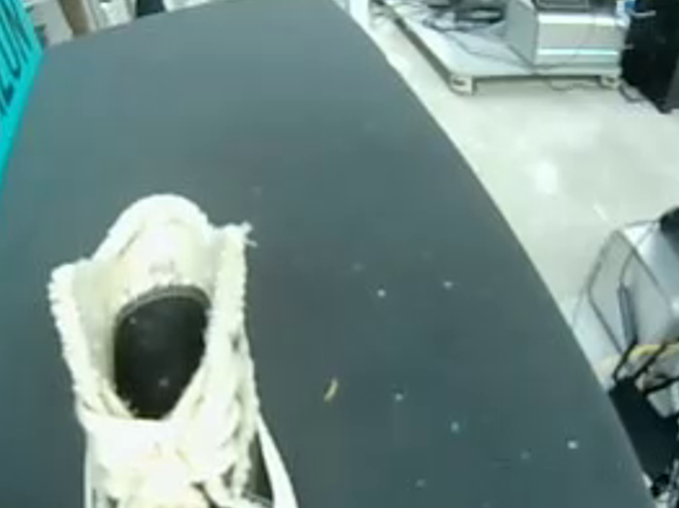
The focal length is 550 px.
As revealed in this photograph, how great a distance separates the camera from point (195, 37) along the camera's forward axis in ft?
2.009

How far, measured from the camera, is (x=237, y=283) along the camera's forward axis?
0.215 metres

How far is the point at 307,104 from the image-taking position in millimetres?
485

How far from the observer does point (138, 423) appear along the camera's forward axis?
0.183 metres

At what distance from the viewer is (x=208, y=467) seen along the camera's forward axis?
187mm

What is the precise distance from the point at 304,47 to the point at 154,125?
7.63 inches

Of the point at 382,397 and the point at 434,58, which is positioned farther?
the point at 434,58

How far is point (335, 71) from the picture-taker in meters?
0.532

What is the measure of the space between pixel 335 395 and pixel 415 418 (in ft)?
0.149

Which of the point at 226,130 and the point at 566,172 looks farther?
the point at 566,172

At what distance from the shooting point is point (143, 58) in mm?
585

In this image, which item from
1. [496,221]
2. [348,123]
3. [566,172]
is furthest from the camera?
[566,172]

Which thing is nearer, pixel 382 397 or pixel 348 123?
pixel 382 397

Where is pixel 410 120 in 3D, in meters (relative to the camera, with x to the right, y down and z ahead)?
(0.064, -0.116, 0.467)

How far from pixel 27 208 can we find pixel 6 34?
26.0cm

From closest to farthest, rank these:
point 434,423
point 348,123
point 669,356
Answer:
point 434,423 < point 348,123 < point 669,356

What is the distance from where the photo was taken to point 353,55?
0.554 m

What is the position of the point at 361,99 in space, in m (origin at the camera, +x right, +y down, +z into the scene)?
(0.024, -0.141, 0.491)

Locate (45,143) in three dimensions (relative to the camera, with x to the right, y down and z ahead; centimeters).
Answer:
(-28.0, -11.8, 47.5)

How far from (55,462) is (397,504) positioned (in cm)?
18.9

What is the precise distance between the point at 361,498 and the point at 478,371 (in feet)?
0.322

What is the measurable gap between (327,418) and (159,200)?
0.551 ft

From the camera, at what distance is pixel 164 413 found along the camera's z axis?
0.698 feet
